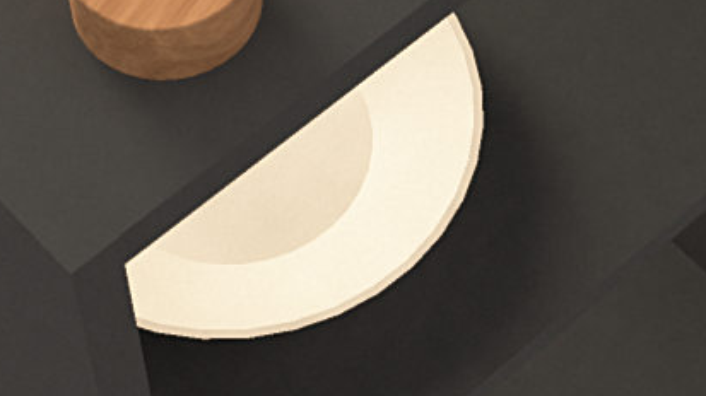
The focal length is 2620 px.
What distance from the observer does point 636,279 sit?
3.703 ft

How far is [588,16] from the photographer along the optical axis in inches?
35.40

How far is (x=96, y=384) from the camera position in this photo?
24.49 inches

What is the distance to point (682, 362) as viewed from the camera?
110.9 cm

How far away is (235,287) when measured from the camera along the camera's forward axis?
2.754ft

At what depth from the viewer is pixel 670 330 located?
43.96 inches

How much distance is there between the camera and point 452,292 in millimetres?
848
